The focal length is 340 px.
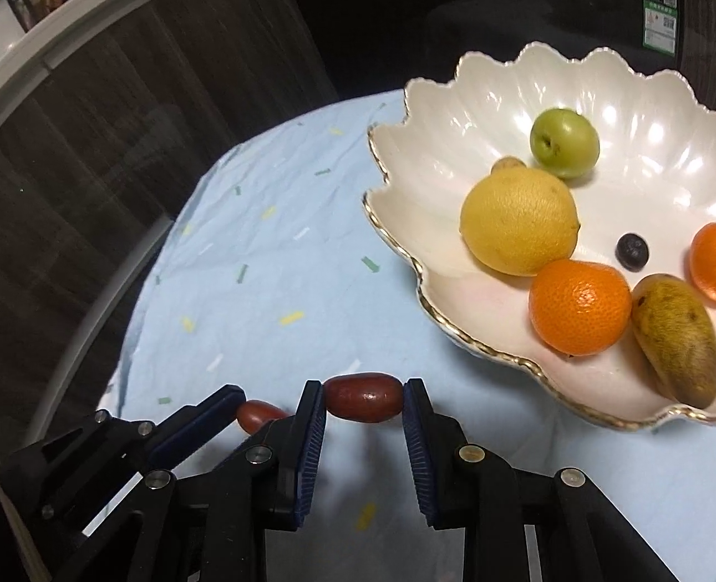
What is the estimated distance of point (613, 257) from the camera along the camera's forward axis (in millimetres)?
155

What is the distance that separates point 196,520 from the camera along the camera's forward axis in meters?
0.061

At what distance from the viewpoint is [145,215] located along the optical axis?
453mm

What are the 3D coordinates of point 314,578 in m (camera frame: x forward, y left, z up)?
(0.121, 0.022, -0.139)

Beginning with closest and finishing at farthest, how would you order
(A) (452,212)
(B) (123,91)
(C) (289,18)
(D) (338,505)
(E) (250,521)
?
(E) (250,521)
(D) (338,505)
(A) (452,212)
(B) (123,91)
(C) (289,18)

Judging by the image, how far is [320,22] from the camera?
0.462m

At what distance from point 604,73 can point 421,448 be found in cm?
29.5

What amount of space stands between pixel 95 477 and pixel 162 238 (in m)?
0.485

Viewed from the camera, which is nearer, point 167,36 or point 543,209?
point 543,209

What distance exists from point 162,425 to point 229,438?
67 millimetres

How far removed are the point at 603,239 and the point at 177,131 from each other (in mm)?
556

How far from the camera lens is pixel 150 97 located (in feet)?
1.243

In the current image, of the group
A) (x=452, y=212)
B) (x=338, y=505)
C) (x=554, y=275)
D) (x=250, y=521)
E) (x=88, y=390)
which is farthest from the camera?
(x=88, y=390)

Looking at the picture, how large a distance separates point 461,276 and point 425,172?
0.071m

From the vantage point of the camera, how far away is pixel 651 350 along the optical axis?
0.288ft

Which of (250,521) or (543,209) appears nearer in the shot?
(250,521)

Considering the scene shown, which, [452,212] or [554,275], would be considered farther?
[452,212]

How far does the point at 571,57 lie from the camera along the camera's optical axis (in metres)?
0.296

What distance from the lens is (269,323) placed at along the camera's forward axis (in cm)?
21.4

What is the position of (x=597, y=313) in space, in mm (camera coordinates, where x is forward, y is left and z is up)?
(104, -88, -8)

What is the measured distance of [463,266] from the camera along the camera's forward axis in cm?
17.0

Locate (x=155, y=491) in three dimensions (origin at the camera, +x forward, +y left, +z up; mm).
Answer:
(58, 47, -45)

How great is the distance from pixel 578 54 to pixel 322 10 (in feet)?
1.347
